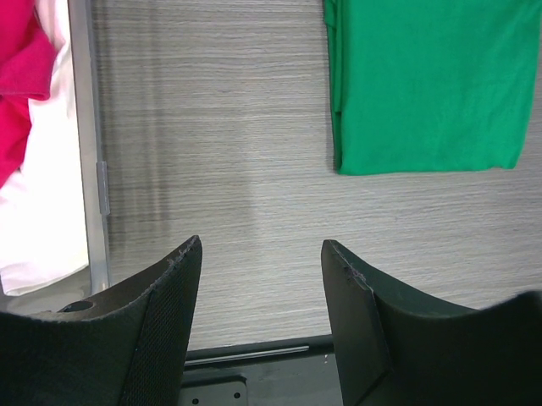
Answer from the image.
Give me the range from the camera to point 198,200. Use cm. Reply in plain English.
Answer: Its depth is about 31.2 centimeters.
Give me the range from the camera to point 329,196. Use cm. Reply in plain English.
Answer: Its depth is about 33.2 centimeters.
Give me the range from the camera to point 364,132. Use cm. Reply in plain English.
Answer: Its depth is about 32.5 centimeters.
Give me the range from the camera to point 242,155. Use cm. Reply in plain English.
Answer: Its depth is about 31.5 centimeters.
